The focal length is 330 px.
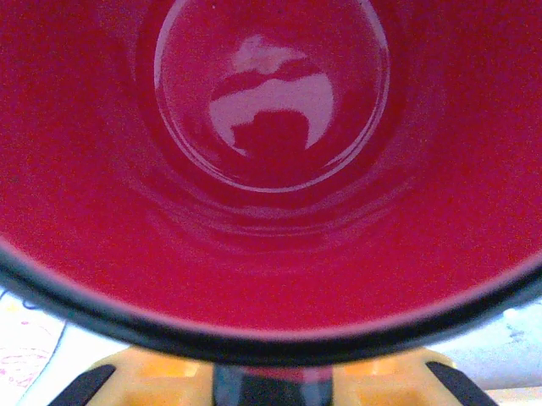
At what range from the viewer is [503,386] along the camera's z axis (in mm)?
127

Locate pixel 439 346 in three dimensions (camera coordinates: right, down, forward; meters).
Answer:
(0.067, 0.055, 0.126)

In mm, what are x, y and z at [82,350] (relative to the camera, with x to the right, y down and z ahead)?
(-71, 57, 127)

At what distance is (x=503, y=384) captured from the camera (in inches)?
5.00

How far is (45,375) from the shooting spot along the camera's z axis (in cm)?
12.9

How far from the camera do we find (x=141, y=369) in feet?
0.20

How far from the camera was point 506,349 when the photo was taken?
126 mm

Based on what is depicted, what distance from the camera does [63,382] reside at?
0.13 metres

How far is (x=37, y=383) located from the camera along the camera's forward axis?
0.423 feet

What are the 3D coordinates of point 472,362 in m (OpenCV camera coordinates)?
(0.079, 0.061, 0.127)

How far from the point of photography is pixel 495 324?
12.5 centimetres

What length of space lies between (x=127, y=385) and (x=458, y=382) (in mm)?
57

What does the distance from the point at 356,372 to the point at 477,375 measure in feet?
0.33

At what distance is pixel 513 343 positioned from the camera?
4.95 inches
